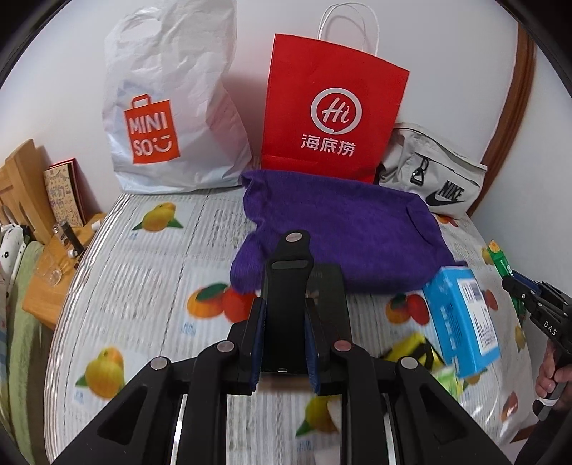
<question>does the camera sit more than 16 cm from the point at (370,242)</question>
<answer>yes</answer>
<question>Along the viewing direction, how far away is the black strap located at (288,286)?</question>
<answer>0.116 m</answer>
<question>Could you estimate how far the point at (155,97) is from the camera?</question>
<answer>0.190 m</answer>
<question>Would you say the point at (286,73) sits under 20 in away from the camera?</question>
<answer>yes</answer>
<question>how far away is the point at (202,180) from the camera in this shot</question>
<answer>0.318 m</answer>
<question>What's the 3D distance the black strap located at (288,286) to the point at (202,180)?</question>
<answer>0.270 m</answer>
